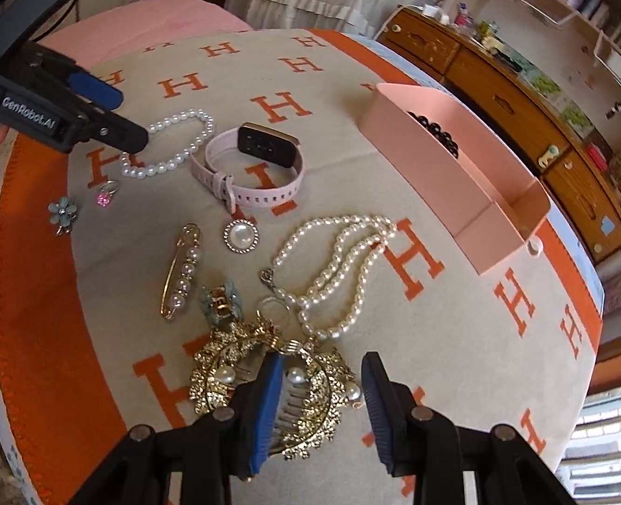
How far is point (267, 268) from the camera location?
0.494ft

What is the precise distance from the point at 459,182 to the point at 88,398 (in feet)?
0.85

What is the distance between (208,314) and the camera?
128mm

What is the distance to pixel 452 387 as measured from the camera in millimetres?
139

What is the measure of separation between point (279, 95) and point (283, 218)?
0.15 metres

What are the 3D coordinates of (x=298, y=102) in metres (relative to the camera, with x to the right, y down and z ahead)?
(-0.013, -0.143, 0.245)

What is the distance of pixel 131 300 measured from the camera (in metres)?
0.12

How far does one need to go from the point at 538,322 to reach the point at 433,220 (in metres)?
0.13

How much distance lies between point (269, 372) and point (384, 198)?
0.493ft

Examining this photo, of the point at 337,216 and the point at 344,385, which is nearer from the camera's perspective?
the point at 344,385

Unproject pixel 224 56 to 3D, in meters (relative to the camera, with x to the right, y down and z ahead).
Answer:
(-0.106, -0.244, 0.279)

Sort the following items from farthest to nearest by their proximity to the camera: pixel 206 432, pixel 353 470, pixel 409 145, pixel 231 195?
pixel 409 145, pixel 231 195, pixel 353 470, pixel 206 432

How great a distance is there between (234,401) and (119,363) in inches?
2.81

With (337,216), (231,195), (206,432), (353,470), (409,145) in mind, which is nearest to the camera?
(206,432)

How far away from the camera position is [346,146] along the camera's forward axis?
22.3 cm

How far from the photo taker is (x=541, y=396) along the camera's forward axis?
5.84 inches

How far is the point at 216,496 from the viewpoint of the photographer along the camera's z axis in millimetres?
42

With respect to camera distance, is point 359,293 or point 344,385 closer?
point 344,385

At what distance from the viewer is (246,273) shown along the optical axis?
14.7 cm

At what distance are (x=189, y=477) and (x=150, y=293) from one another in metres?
0.10

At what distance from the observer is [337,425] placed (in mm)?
116

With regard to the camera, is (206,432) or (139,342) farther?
(139,342)

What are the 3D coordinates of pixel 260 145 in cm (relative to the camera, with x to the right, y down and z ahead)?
(-3.4, -7.3, 18.2)
